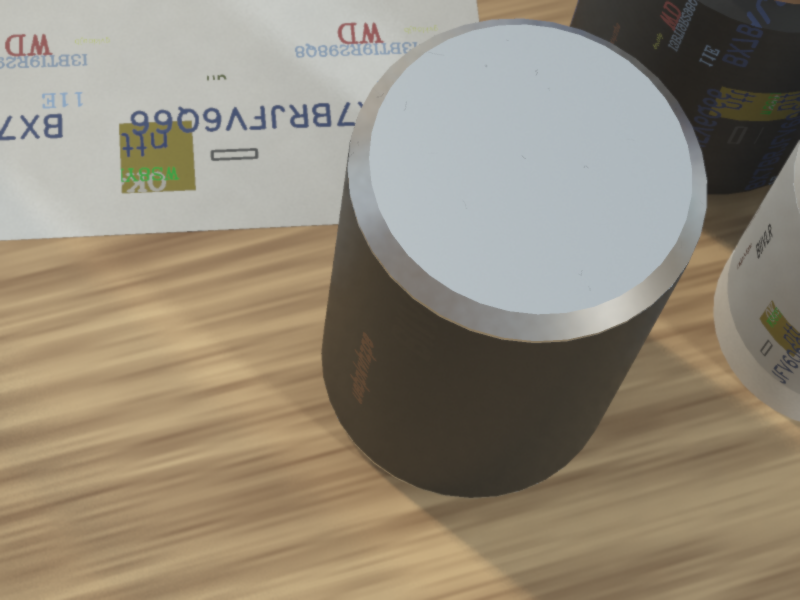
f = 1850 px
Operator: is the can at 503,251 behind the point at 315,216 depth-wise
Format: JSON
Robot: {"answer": false}
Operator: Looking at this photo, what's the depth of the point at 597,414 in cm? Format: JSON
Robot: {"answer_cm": 43.4}
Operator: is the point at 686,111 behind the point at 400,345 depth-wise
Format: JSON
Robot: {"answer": true}
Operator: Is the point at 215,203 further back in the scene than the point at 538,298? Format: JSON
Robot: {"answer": true}
